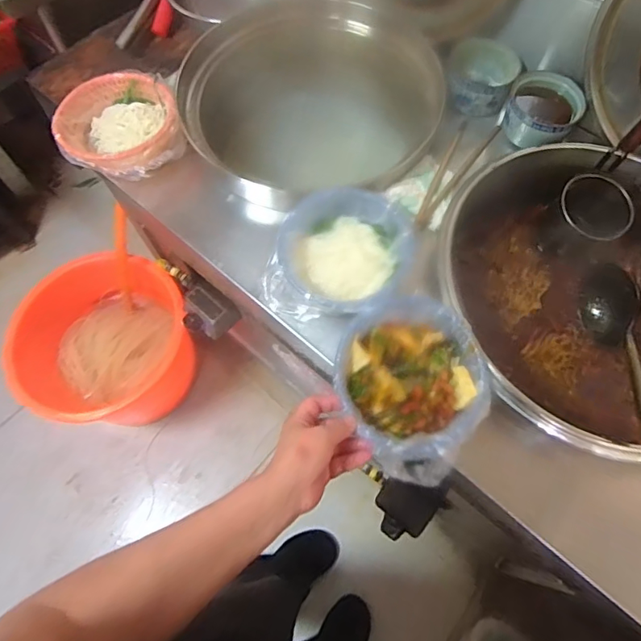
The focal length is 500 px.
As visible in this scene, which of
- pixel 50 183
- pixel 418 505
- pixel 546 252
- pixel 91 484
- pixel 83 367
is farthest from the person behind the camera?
pixel 50 183

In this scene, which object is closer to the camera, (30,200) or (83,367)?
(83,367)

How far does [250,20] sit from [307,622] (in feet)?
4.499

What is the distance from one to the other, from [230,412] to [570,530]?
992 millimetres

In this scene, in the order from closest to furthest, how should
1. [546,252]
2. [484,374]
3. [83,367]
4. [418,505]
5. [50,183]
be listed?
[484,374], [546,252], [418,505], [83,367], [50,183]

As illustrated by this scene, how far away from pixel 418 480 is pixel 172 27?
1.160 meters

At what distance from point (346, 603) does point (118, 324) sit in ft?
3.004

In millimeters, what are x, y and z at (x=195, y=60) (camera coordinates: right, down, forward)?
(-224, -475, 856)

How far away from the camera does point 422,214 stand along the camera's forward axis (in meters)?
0.754

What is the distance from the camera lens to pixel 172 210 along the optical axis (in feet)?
2.913

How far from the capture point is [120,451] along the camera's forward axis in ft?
5.084

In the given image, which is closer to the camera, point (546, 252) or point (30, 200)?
point (546, 252)

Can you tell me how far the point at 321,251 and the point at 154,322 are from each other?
87.4cm

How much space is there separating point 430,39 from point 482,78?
12.3 centimetres

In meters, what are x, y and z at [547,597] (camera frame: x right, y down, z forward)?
(0.469, 0.542, 1.108)

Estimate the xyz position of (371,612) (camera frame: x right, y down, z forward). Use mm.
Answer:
(135, 683, 1367)

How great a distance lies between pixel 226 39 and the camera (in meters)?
0.904

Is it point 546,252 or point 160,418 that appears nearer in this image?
point 546,252

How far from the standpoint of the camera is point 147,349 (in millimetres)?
1407

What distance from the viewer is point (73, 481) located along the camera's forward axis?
5.103 feet

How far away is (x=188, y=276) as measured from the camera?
1129 mm

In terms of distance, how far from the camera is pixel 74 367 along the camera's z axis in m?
1.402

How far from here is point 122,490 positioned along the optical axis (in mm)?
1536
